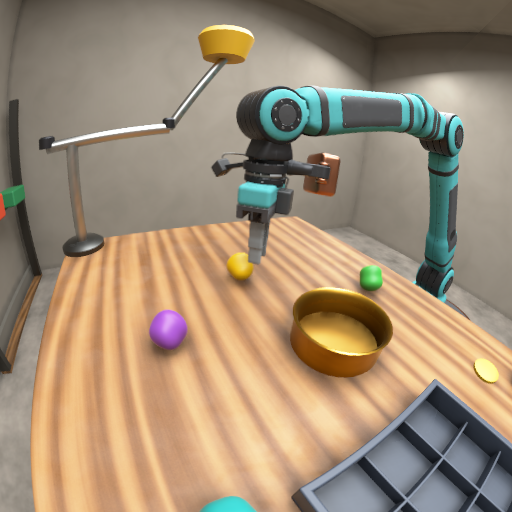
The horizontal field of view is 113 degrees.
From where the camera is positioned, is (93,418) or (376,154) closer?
(93,418)

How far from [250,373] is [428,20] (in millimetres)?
3267

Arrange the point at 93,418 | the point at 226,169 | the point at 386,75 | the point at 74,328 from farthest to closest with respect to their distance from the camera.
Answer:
the point at 386,75 > the point at 226,169 > the point at 74,328 > the point at 93,418

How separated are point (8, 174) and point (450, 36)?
4318 millimetres

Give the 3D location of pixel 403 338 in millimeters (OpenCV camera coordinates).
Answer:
(227, 127, 341)

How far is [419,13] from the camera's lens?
1.351 m

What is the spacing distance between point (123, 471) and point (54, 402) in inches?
4.53

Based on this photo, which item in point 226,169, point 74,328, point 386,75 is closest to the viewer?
point 74,328

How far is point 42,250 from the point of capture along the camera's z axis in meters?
1.702

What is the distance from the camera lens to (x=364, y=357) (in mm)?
263

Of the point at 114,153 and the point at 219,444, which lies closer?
the point at 219,444

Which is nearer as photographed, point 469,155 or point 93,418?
point 93,418

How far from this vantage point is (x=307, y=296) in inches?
14.11

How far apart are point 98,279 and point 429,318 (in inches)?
23.90

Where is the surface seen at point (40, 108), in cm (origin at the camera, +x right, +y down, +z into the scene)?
(-163.0, -111.6, 124.5)

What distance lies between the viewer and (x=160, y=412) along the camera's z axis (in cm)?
21.7

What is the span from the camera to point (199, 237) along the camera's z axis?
622 mm

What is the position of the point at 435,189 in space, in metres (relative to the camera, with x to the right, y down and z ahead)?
(0.540, -0.200, 0.631)

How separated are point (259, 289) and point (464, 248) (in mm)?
2631

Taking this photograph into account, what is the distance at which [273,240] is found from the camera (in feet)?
2.107

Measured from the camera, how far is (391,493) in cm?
13.1

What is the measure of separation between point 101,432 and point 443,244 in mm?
981

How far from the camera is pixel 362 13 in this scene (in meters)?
1.734
